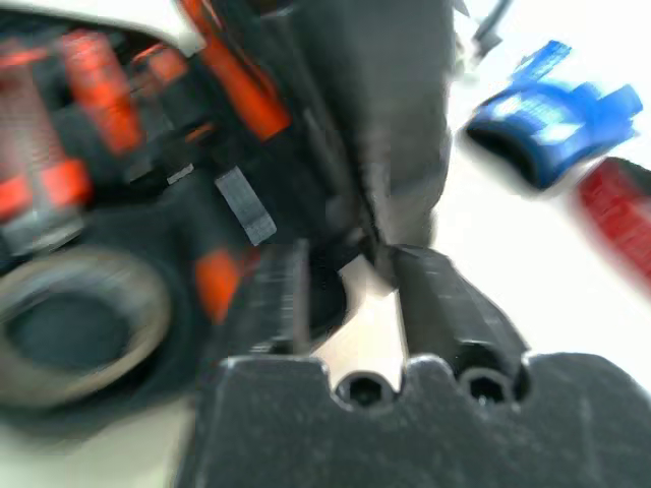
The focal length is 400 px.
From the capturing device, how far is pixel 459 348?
0.066m

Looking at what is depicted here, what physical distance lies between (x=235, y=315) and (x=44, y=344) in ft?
0.293

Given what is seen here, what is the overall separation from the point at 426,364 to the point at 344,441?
0.017m

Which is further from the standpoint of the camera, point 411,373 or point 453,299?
point 453,299

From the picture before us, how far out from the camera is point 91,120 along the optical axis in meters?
0.160

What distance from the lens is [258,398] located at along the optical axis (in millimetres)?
50

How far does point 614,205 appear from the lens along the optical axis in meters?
0.331

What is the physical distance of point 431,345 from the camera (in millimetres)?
72

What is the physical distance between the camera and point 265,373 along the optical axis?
0.176ft

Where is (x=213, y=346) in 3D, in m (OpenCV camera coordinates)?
(-0.018, 0.017, 0.068)

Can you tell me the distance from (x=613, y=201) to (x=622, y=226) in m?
0.021

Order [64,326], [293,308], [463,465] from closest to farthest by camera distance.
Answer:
1. [463,465]
2. [293,308]
3. [64,326]

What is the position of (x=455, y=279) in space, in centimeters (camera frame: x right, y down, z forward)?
(2.7, 0.7, 8.2)

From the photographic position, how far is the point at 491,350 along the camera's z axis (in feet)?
0.213

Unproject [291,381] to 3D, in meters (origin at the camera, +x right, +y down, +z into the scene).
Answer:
(-0.004, 0.018, 0.052)

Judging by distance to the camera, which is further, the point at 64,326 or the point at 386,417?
the point at 64,326

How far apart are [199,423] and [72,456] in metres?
0.100

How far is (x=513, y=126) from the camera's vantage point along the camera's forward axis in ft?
1.180

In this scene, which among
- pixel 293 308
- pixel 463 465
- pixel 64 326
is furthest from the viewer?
pixel 64 326

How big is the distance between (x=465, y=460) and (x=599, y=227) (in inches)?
14.68

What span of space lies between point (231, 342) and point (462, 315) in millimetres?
40

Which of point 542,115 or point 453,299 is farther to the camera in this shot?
point 542,115

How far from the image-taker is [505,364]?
0.064 meters
